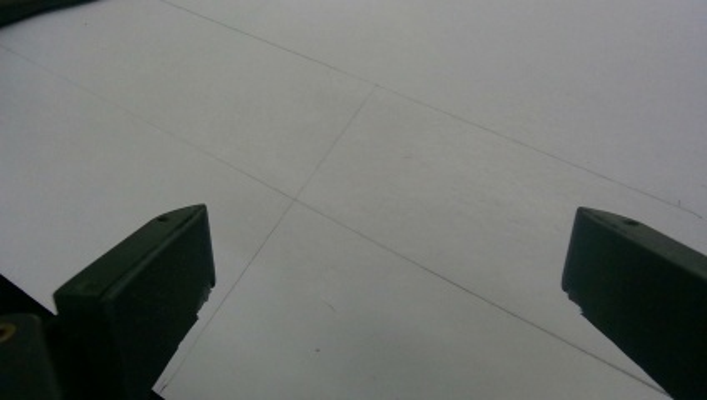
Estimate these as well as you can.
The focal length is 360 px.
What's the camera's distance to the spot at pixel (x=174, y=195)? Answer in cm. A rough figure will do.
about 20 cm
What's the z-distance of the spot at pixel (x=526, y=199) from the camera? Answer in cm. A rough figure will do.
about 19 cm
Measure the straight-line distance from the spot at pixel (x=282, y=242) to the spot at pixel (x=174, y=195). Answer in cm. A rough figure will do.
about 7 cm
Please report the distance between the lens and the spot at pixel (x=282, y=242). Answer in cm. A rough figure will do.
about 19 cm
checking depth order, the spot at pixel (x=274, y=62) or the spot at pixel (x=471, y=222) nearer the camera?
the spot at pixel (x=471, y=222)
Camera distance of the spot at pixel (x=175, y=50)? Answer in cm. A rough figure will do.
about 25 cm
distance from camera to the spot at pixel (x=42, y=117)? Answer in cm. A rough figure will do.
about 23 cm
